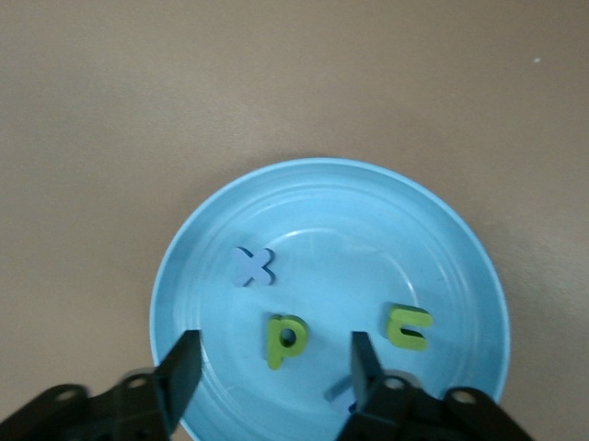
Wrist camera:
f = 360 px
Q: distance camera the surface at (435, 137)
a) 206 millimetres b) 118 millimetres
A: a) 206 millimetres
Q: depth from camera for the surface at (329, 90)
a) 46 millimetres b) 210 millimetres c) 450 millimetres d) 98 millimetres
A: b) 210 millimetres
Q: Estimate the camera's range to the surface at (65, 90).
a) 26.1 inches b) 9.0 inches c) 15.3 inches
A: b) 9.0 inches
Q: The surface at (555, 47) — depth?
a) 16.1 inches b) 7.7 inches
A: b) 7.7 inches
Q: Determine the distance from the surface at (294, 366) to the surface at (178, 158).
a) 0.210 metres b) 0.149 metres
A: b) 0.149 metres
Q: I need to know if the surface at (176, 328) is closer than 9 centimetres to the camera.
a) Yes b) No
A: b) No
